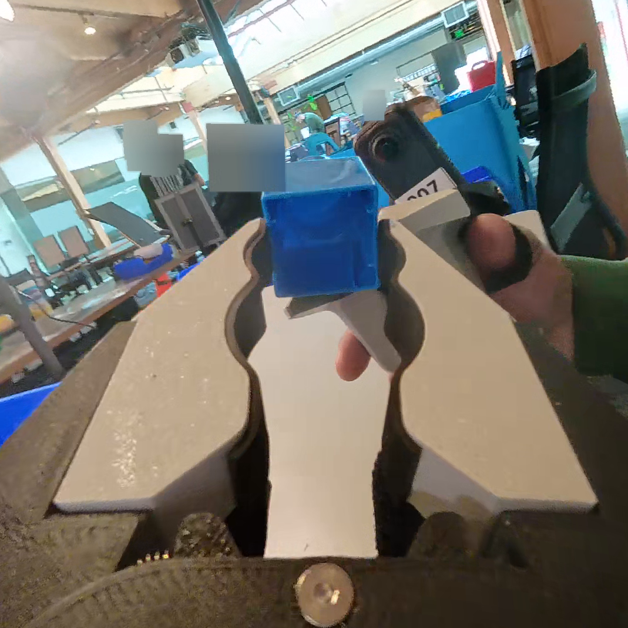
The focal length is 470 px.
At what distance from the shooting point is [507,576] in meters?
0.054

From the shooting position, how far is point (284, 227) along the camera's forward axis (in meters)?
0.129

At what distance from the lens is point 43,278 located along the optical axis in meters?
4.237

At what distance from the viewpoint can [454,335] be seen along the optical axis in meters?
0.090

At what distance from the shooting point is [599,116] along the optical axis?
4.682 feet

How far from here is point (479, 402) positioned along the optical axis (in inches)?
3.08

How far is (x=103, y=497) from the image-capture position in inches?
2.63

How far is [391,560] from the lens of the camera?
5.6cm
